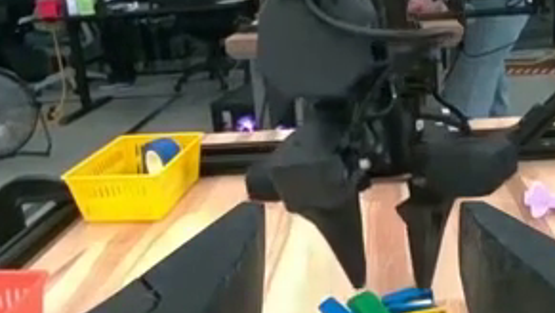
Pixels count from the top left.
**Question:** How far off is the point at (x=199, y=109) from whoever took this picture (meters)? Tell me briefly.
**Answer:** Depth: 4.06 m.

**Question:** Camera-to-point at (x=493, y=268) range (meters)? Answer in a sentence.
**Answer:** It's roughly 0.09 m from the lens.

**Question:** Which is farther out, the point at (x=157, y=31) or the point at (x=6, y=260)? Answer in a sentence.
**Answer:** The point at (x=157, y=31), it's more distant.

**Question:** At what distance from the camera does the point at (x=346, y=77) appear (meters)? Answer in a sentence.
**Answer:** The depth is 0.32 m.

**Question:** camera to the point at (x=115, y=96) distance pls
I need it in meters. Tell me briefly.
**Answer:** Approximately 4.90 m.

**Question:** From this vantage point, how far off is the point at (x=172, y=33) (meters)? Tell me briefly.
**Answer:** 4.49 m from the camera.

